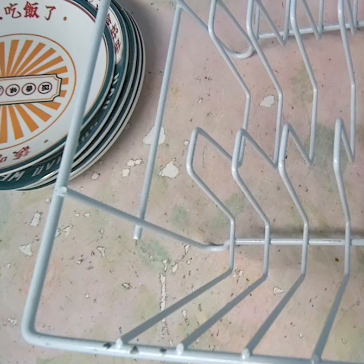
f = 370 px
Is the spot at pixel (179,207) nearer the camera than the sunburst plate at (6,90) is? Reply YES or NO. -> YES
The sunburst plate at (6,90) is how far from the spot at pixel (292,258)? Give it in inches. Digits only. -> 11.7
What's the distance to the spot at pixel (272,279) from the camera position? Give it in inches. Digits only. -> 9.6
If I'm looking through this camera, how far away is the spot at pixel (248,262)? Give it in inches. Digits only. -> 10.1
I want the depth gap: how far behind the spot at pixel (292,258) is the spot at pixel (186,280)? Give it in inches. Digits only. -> 1.5
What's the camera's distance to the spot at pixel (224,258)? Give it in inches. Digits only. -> 10.5
